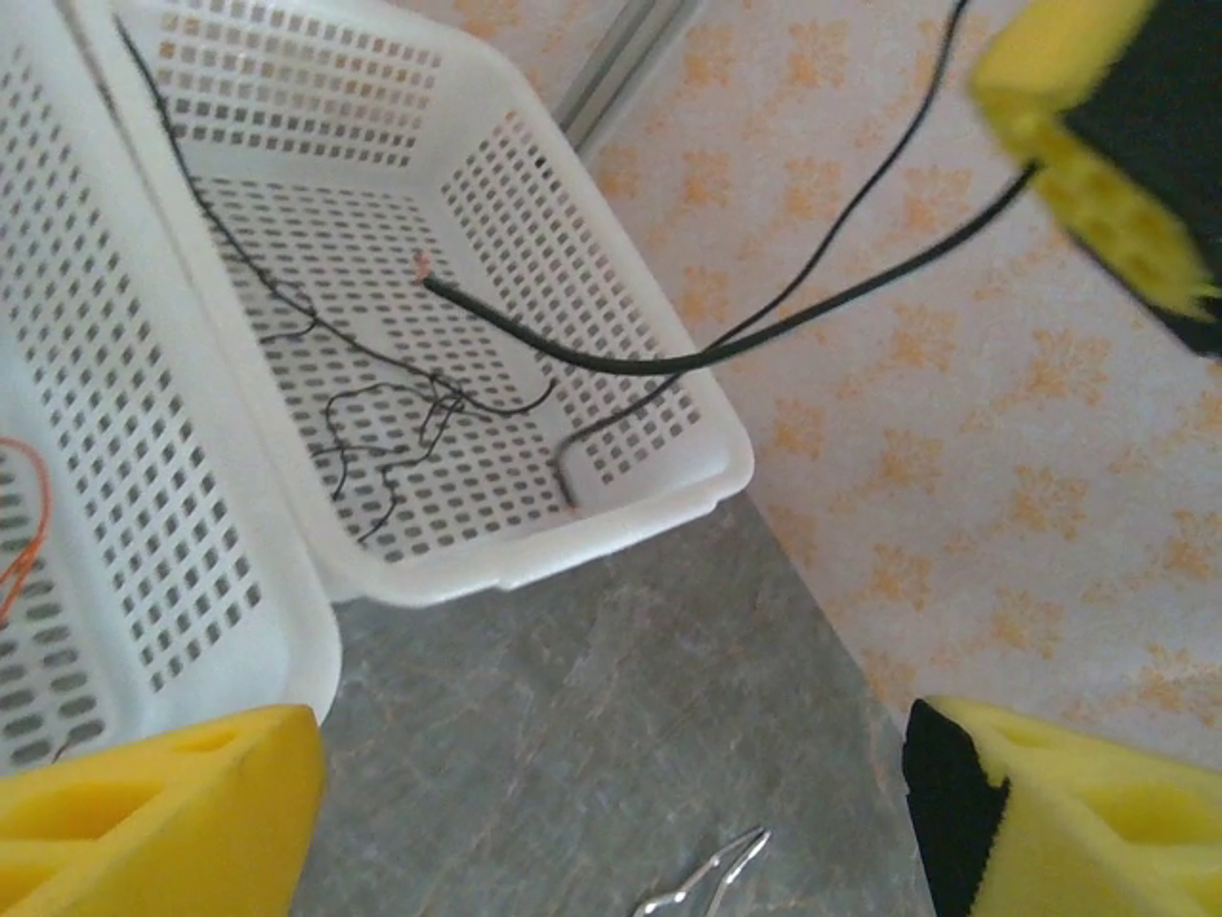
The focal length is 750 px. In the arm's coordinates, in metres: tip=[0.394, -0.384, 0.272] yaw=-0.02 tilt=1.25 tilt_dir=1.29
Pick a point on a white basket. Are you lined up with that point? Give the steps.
White basket: at (172, 610)
Where the gripper would land if lowered vertically: below the picture
Offset right in the picture ≈ -0.042 m
Offset up in the picture ≈ 0.095 m
Picture right, in the arm's axes = (cos(yaw), sin(yaw)) = (cos(-0.02), sin(-0.02)) = (1.000, -0.020)
Picture up, in the arm's axes = (-sin(yaw), cos(yaw)) = (0.020, 1.000)
Move = offset right * picture right + offset up * picture up = -0.042 * (1.000, -0.020) + 0.095 * (0.020, 1.000) = (-0.040, 0.096) m
Target = tip + move = (0.394, -0.384) + (-0.040, 0.096) = (0.354, -0.288) m
Distance to move = sqrt((-0.040)^2 + 0.096^2) = 0.104 m
Lined up (within 0.02 m)? 0.104 >= 0.02, so no
